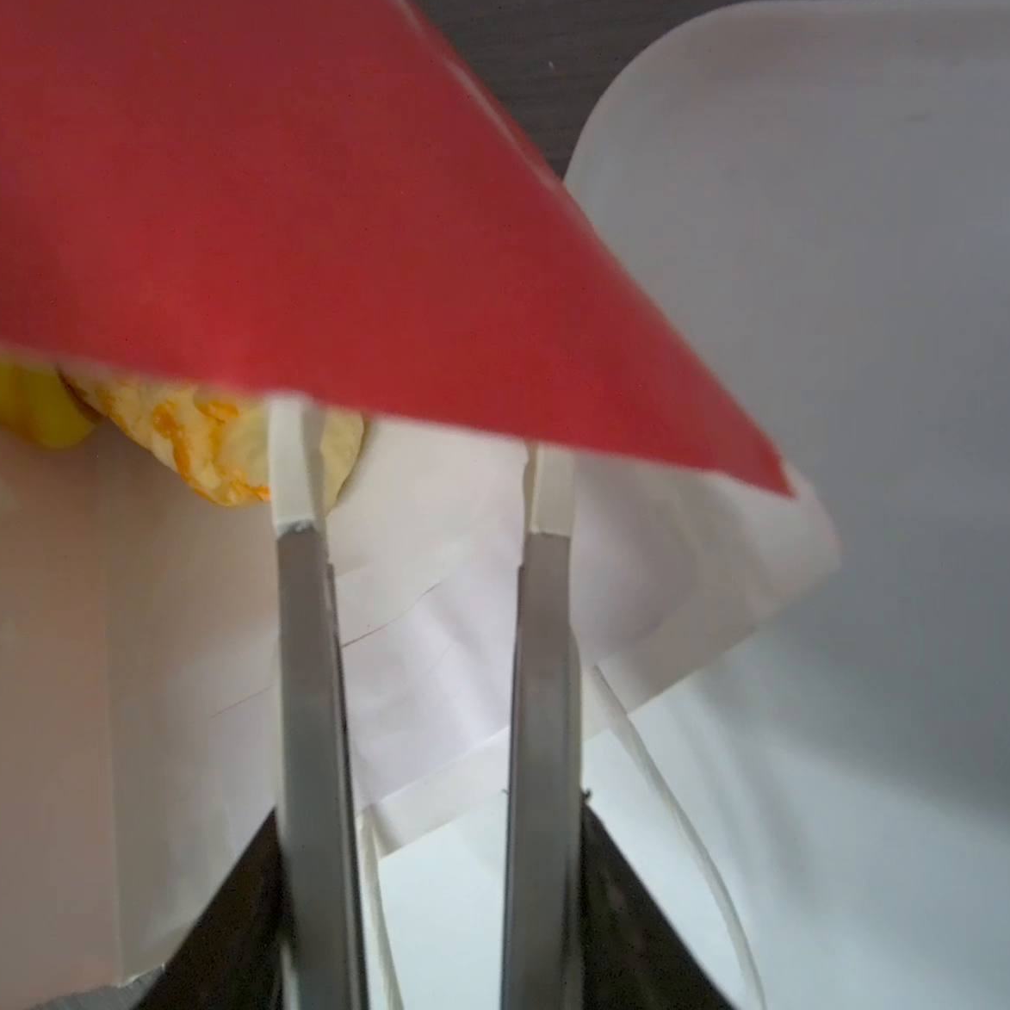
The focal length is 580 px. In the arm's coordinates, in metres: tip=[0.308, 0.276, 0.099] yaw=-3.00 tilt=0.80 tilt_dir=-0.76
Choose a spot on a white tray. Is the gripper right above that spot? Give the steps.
White tray: pixel (949, 211)
Spot straight below the gripper: (427, 829)
Gap right in the picture ≈ 0.089 m
Gap up in the picture ≈ 0.114 m
Picture right, in the arm's axes = (cos(yaw), sin(yaw)) = (cos(-3.00), sin(-3.00)) = (-0.990, -0.141)
Picture up, in the arm's axes = (-sin(yaw), cos(yaw)) = (0.141, -0.990)
Move = gap right × picture right + gap up × picture up = 0.089 × (-0.990, -0.141) + 0.114 × (0.141, -0.990) = (-0.072, -0.125) m
New position = tip + move = (0.308, 0.276) + (-0.072, -0.125) = (0.236, 0.151) m
Distance to move = √((-0.072)² + (-0.125)²) = 0.144 m
Lined up (within 0.02 m)? 0.144 ≥ 0.02, so no
